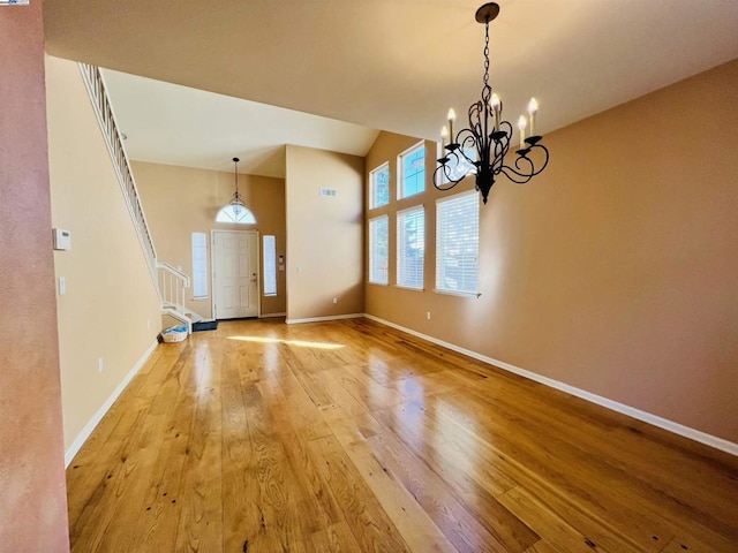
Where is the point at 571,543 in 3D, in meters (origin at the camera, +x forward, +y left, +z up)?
(1.37, -0.94, -1.24)

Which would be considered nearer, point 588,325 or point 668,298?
point 668,298

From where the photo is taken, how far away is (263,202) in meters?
7.20

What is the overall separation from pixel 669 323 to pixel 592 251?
2.61 feet

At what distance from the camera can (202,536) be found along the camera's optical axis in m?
1.40

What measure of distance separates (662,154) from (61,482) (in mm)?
4025

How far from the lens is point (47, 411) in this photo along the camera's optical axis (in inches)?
38.4

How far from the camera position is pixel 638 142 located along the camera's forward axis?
8.07ft

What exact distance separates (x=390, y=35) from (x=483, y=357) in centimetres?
352

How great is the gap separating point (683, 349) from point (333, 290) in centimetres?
541

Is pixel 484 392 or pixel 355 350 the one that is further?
pixel 355 350

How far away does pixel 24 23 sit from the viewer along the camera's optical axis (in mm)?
883

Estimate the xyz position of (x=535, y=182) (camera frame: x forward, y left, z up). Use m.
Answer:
(3.21, -1.81, 1.02)

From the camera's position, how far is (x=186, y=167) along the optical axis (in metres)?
6.49

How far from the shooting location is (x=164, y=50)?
2023 millimetres

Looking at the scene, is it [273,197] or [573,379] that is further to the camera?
[273,197]

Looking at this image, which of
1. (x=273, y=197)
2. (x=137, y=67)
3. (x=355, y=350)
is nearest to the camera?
(x=137, y=67)

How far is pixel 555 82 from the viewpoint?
2.29 m

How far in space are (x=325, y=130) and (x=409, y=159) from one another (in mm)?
1783

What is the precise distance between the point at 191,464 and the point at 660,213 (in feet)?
12.7

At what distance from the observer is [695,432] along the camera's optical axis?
219 cm

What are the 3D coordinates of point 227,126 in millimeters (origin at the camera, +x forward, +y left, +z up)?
(5406, 2582, 2750)

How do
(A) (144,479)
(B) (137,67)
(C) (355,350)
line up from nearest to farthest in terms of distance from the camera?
(A) (144,479) < (B) (137,67) < (C) (355,350)
